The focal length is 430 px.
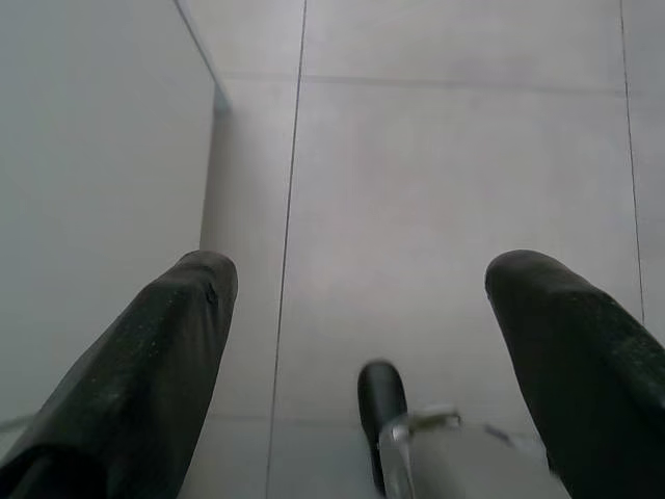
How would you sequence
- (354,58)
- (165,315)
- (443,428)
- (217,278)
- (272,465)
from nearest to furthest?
(165,315)
(217,278)
(443,428)
(272,465)
(354,58)

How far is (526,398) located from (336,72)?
0.72 meters

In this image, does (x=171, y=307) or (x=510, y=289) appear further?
(x=510, y=289)

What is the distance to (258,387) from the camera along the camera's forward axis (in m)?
0.65

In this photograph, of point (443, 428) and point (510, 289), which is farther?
point (443, 428)

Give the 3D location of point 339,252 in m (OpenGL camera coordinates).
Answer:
(0.006, -0.006, -0.679)

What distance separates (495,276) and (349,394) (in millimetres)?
590

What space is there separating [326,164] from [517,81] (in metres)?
0.36

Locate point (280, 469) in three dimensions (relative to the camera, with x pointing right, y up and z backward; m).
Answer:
(-0.083, -0.332, -0.634)

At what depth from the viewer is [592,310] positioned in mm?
70

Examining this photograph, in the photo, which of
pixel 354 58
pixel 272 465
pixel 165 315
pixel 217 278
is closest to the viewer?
pixel 165 315

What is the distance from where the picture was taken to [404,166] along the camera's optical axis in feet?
2.29

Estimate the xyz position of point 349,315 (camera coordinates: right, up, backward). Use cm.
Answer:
(2.2, -10.5, -66.7)

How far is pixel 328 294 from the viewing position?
0.67 m

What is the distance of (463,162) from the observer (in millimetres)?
696

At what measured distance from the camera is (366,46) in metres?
0.73

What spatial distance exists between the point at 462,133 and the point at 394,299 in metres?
0.30

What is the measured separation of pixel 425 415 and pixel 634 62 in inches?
28.39

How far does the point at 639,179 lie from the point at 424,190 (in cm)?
35.3

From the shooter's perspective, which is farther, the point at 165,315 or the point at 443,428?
the point at 443,428

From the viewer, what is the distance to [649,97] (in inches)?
27.95

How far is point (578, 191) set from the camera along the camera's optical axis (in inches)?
27.12

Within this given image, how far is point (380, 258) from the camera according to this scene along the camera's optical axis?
2.215ft
